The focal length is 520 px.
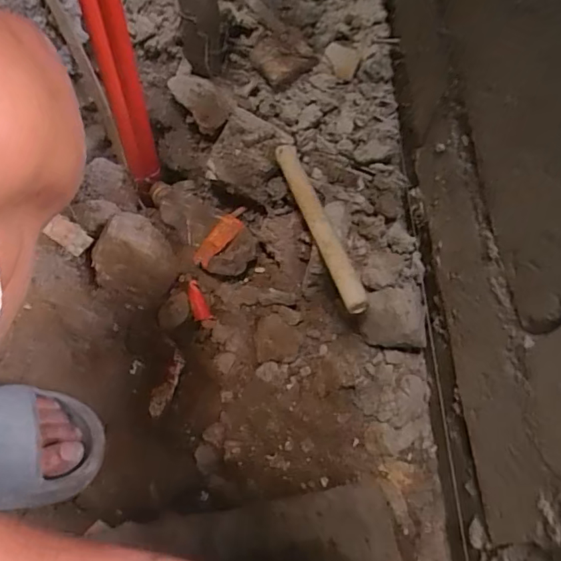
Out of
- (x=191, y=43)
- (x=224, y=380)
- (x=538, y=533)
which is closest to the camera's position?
(x=538, y=533)

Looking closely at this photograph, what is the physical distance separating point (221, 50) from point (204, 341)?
386 millimetres

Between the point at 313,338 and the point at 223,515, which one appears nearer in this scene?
the point at 223,515

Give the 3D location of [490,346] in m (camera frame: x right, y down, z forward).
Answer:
(0.173, 0.054, 0.429)

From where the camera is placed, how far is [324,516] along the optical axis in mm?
520

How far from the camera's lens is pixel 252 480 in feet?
1.852

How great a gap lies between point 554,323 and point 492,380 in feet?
0.319

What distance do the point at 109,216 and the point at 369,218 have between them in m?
0.331

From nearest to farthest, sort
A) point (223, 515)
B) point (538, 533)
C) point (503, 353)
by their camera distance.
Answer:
point (538, 533)
point (503, 353)
point (223, 515)

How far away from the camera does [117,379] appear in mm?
592

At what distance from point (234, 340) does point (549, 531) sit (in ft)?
1.262

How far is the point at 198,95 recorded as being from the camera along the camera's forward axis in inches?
27.45

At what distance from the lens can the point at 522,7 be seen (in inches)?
17.89

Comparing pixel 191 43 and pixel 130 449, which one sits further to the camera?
pixel 191 43

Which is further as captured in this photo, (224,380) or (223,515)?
(224,380)

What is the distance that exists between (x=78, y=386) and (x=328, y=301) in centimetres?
30.4

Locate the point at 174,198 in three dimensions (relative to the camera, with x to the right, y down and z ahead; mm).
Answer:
(-144, -111, 705)

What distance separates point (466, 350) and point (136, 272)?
38.1 centimetres

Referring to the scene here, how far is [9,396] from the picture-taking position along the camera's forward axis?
20.50 inches

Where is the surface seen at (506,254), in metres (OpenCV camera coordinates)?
(0.178, -0.021, 0.409)

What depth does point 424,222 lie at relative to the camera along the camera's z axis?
601 mm

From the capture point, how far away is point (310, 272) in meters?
0.615

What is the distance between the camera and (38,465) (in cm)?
49.9
